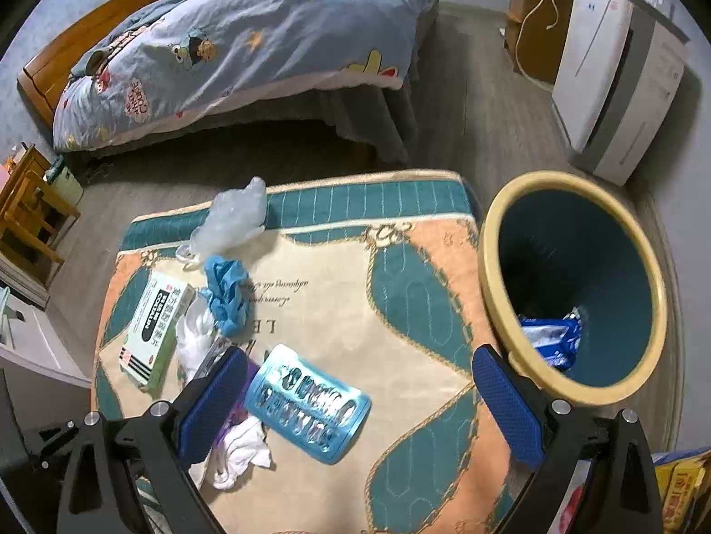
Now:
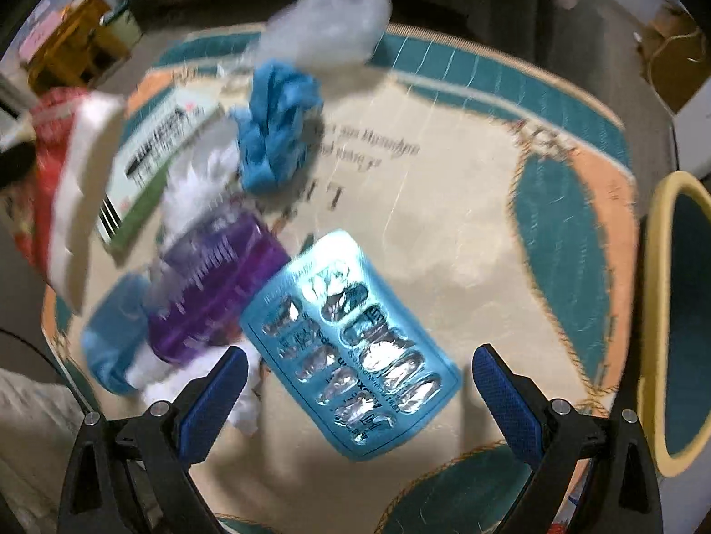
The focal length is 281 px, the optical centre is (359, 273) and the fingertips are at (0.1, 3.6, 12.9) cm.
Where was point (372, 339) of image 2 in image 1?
[311, 392]
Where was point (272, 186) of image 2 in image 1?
[237, 330]
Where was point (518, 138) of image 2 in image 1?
[367, 243]
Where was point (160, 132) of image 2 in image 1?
[157, 309]
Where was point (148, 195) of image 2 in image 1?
[163, 351]
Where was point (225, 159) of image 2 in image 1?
[206, 320]
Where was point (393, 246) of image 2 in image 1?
[308, 342]
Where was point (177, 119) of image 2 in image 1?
[165, 298]
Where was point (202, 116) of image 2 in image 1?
[180, 293]
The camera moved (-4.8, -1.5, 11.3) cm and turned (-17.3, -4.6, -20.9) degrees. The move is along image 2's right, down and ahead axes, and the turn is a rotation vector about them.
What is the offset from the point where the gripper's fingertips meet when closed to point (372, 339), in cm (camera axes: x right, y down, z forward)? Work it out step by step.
Same point in image 1: (311, 392)
Lens distortion: too large to triangulate
Estimated depth ≈ 12.0 cm
Right of the camera = (x − centre x) × depth ÷ focal length = (372 − 359) × 12.0 ÷ 281 = 0.6 cm
Down from the camera = (y − centre y) × depth ÷ focal length = (339 − 273) × 12.0 ÷ 281 = 2.8 cm
From the fingertips = (right, down, depth) − fingertips = (0.6, 2.8, 12.0) − (0.1, 3.6, 12.9) = (0.5, -0.8, -0.9) cm
Between the fingers? yes
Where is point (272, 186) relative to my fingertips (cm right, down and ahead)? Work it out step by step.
Same point in image 1: (237, 330)
Lens distortion: too large to triangulate
Estimated depth ≈ 13.8 cm
Right of the camera ≈ -4.6 cm
Down from the camera ≈ -4.6 cm
From the fingertips = (right, down, depth) − fingertips = (-4.6, -4.6, 13.8) − (0.1, 3.6, 12.9) = (-4.7, -8.2, 0.9) cm
Between the fingers? no
